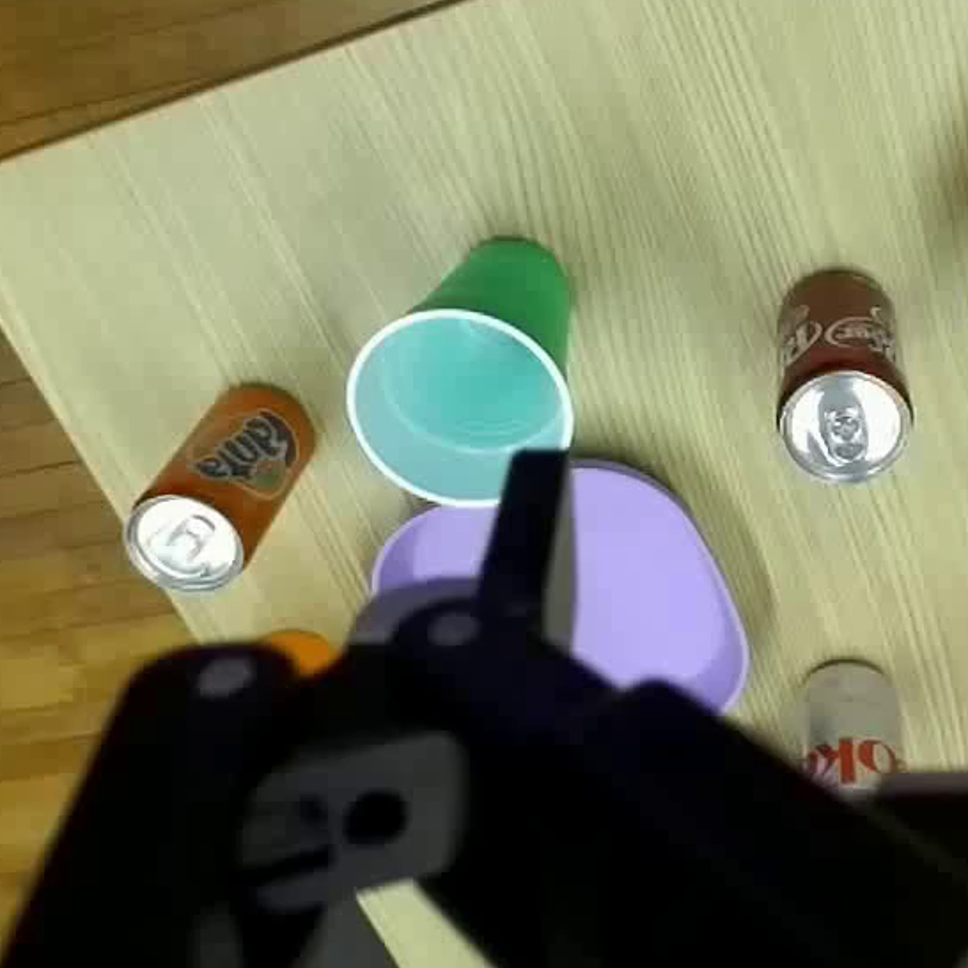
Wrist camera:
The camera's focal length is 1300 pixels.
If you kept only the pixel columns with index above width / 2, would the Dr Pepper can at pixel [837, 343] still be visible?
Yes.

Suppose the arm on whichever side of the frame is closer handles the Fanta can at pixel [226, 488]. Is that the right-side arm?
No.

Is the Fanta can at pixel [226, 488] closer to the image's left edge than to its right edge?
Yes.

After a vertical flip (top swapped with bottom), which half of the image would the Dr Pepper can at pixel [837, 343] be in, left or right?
Right.

